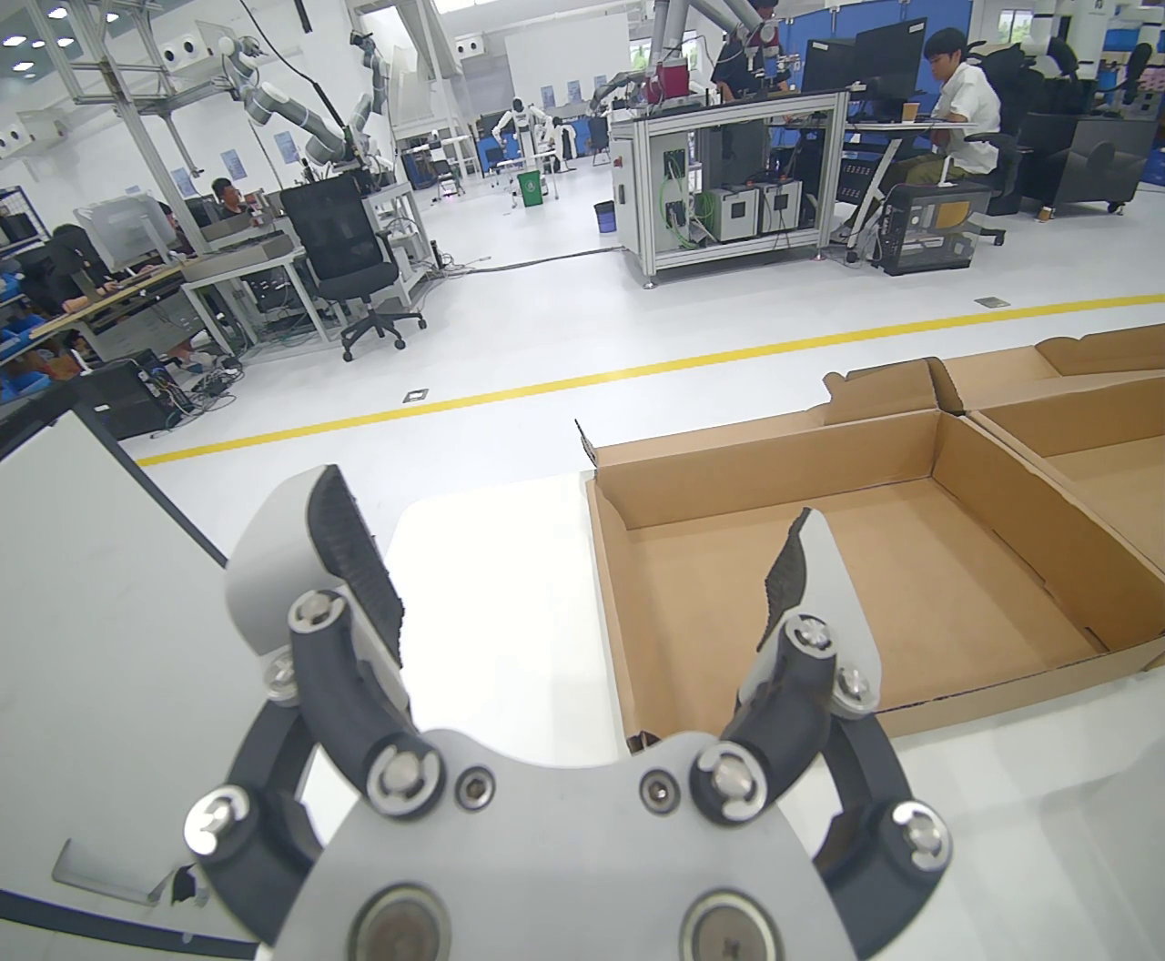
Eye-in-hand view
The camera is thirty-one centimetres above the table.
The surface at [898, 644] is zero centimetres above the table.
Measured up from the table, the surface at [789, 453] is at four centimetres.
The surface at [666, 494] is three centimetres above the table.
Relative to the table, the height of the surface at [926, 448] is two centimetres.
